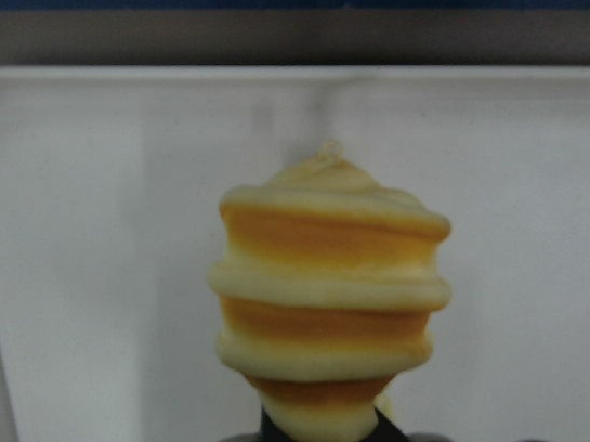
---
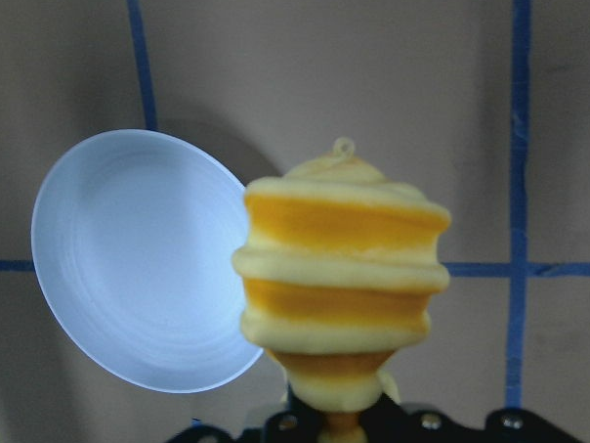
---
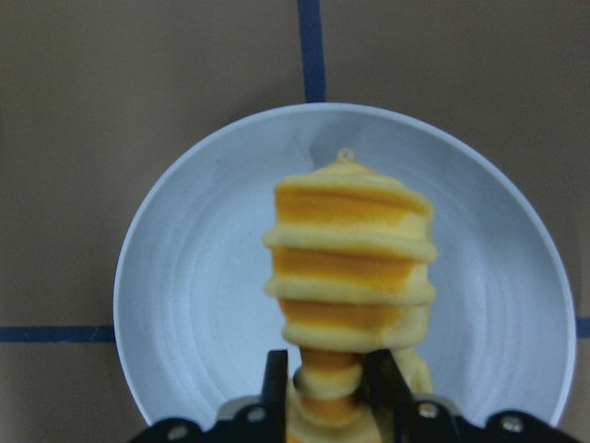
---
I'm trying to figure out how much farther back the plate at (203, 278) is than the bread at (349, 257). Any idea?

6.5 cm

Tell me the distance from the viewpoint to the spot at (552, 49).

17.8 cm

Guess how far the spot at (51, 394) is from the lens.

26.3 cm

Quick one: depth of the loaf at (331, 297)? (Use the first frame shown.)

10.8 cm

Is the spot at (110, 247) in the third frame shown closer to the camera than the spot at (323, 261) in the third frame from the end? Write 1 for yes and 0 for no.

0

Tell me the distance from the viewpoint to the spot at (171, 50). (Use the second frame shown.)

29.7 cm

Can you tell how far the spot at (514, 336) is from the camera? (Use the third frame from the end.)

17.7 cm

